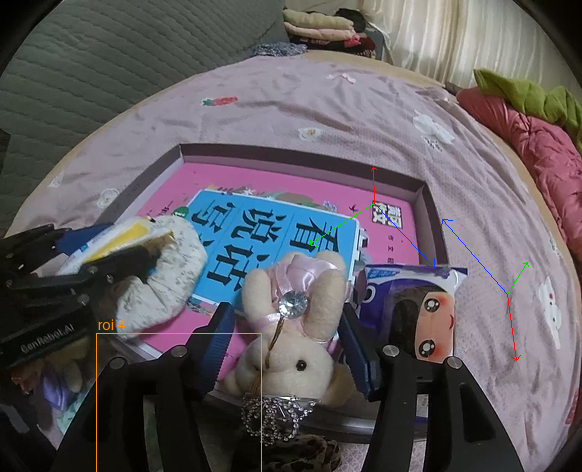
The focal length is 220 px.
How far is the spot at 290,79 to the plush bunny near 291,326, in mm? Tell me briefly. 563 mm
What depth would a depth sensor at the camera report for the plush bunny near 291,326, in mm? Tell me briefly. 107 mm, roughly.
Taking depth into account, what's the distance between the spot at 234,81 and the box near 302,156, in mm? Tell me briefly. About 433 mm, straight-line.
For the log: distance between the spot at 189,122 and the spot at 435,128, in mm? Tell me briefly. Just about 460 mm.
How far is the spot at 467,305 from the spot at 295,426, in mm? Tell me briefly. About 166 mm, straight-line.
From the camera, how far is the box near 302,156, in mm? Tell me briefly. Estimated at 223 mm.
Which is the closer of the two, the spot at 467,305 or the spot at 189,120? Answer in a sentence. The spot at 467,305 sits closer.
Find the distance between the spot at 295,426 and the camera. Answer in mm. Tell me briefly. About 75 mm.
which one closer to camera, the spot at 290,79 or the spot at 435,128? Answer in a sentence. The closer one is the spot at 435,128.
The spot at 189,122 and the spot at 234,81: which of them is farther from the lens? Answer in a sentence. It would be the spot at 234,81.
